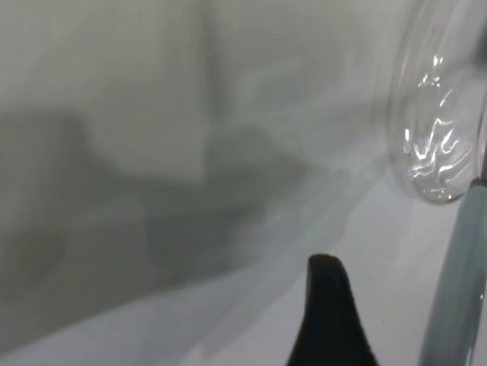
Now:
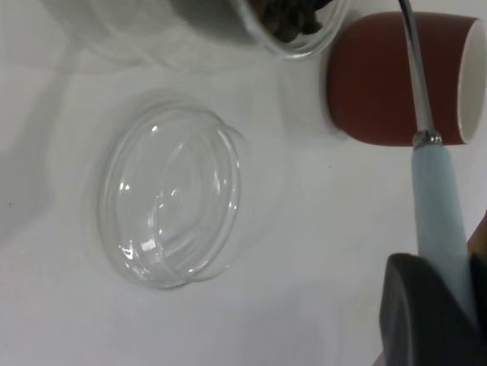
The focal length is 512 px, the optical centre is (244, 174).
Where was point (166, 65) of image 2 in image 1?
out of view
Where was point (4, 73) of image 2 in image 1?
out of view
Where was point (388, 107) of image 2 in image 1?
out of view
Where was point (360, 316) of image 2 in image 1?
out of view
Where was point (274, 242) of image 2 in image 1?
out of view
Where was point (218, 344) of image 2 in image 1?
[434, 285]
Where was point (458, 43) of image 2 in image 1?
out of view
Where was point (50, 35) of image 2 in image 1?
out of view
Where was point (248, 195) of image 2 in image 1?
out of view
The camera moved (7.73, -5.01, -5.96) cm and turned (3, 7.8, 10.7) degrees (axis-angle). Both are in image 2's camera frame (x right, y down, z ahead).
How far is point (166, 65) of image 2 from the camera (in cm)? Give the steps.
Match in image 1: out of view, so can't triangulate
Depth by eye ≈ 23.6 cm
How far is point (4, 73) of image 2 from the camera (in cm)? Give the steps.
Match in image 1: out of view, so can't triangulate
Depth by eye ≈ 17.7 cm
